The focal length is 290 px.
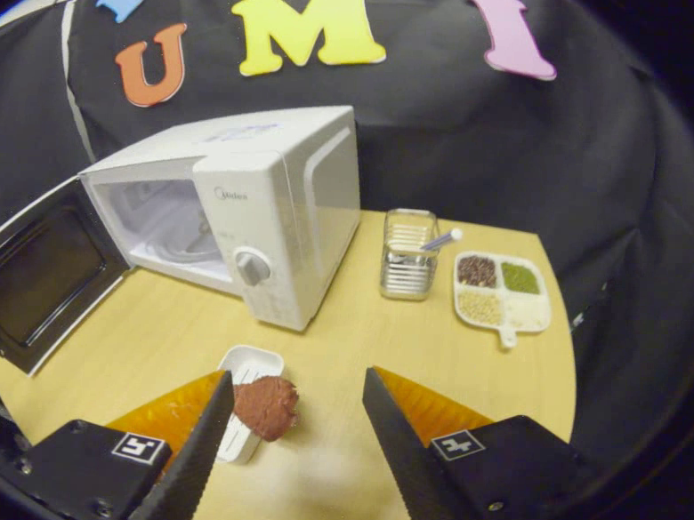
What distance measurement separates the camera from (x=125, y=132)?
2.013 feet

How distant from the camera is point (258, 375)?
0.304 m

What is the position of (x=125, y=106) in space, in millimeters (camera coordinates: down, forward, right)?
(-559, 551, -640)

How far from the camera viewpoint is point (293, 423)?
7.45 inches

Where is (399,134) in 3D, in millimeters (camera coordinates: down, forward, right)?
(-297, 546, 125)

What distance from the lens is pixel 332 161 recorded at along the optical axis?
1.098 feet

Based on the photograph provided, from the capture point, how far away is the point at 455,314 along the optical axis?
384 mm

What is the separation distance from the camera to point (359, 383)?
30.9 cm

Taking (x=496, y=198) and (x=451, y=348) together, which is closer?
(x=451, y=348)

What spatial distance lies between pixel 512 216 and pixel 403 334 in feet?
1.496

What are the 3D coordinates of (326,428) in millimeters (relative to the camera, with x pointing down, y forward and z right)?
(208, 261, -12)

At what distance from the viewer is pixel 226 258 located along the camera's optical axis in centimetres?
29.2

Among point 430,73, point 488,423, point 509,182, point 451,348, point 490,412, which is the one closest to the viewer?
point 488,423

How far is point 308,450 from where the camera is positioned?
0.778ft

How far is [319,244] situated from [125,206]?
41.8cm

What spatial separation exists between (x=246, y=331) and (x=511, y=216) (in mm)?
626

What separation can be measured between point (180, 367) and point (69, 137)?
1.066m

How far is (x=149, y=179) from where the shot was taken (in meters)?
0.276

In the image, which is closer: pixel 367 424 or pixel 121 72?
pixel 367 424

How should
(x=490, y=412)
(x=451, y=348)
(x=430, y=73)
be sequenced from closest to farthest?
(x=490, y=412) → (x=451, y=348) → (x=430, y=73)

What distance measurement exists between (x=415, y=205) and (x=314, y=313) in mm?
414

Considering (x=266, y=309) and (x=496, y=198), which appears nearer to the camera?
(x=266, y=309)

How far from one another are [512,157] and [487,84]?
0.601 feet
